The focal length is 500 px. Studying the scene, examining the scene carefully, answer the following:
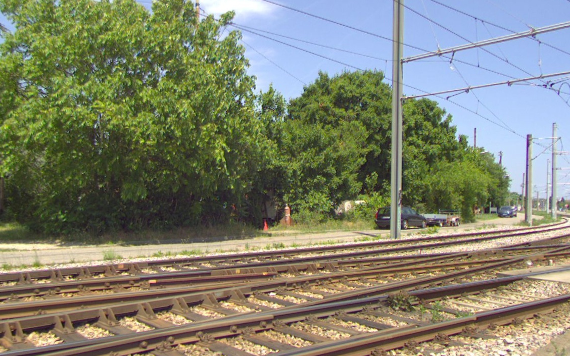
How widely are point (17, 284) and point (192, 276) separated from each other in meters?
3.27

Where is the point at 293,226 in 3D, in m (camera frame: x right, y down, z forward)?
(0.46, 2.74, 29.75)

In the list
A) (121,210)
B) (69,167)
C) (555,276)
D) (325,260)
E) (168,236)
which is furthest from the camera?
(168,236)

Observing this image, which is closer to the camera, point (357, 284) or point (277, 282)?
point (277, 282)

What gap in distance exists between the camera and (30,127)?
16.4 metres

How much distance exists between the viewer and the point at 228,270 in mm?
10105

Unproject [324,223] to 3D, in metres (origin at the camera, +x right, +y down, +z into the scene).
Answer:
(2.29, 2.66, 30.43)

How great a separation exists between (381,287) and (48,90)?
521 inches

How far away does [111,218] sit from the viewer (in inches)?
746

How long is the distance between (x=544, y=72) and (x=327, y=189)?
14.6m

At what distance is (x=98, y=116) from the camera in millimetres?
16578

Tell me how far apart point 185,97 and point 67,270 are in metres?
10.2

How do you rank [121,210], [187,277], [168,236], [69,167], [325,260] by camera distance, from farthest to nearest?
[168,236] → [121,210] → [69,167] → [325,260] → [187,277]

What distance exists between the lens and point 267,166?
29.6m

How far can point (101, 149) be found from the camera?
17.8 m

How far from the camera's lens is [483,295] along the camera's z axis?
9.44 meters

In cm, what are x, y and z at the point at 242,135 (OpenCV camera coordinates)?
(-200, -187, 2304)

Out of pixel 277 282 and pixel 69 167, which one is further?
pixel 69 167

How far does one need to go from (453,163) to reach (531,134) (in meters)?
6.58

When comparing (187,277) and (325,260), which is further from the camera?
(325,260)

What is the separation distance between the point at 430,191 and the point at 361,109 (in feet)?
27.7

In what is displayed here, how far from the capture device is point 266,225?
101 ft

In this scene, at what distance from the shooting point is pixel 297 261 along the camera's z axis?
12.7m
